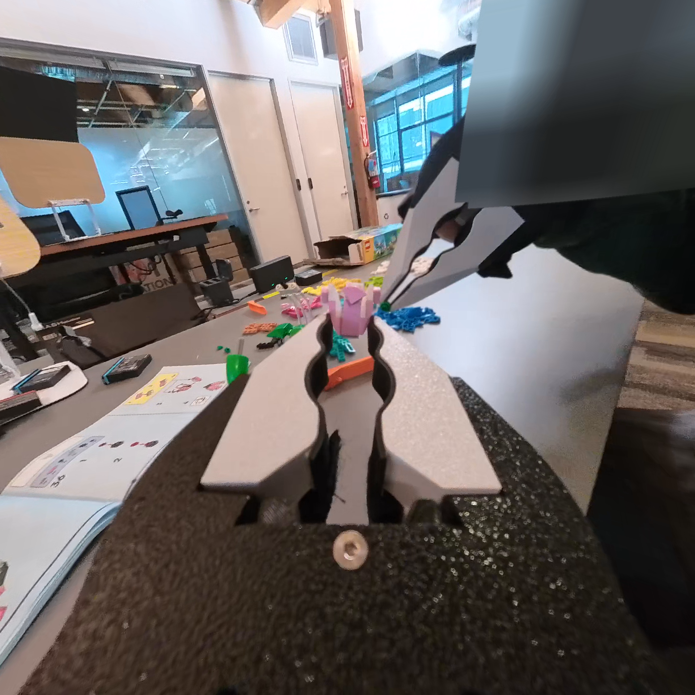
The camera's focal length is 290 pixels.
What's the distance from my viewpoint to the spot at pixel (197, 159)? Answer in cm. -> ~353.7cm
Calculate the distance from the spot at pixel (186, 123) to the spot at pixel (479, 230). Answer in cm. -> ~452.9cm
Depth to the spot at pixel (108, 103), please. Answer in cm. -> ~291.2cm
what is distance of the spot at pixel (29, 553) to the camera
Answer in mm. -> ~171mm
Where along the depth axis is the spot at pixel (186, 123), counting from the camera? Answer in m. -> ~3.396m
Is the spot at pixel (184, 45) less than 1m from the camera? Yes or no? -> no
